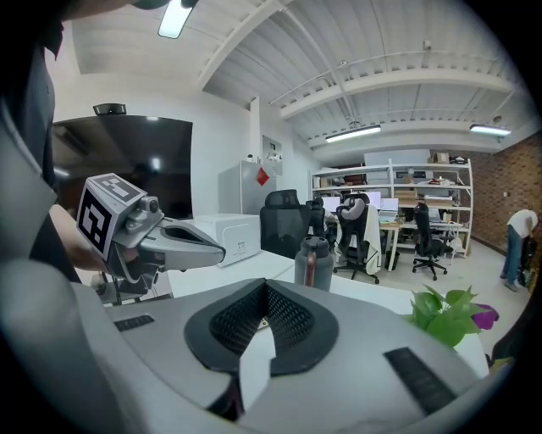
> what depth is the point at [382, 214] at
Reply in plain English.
The photo places the point at [382, 214] at a depth of 1.8 m.
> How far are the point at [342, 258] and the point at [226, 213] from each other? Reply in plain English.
The distance separating the point at [342, 258] and the point at [226, 213] is roughly 2.0 m.
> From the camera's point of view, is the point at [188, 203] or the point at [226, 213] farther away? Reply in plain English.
Seen from the camera, of the point at [226, 213] and the point at [188, 203] the further one is the point at [226, 213].
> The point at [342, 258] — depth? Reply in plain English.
Judging by eye, the point at [342, 258] is 2.0 m from the camera.
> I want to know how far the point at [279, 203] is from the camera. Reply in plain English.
Judging by eye, the point at [279, 203] is 1.2 m from the camera.
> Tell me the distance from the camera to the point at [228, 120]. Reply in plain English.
Seen from the camera, the point at [228, 120] lies at a depth of 1.6 m.
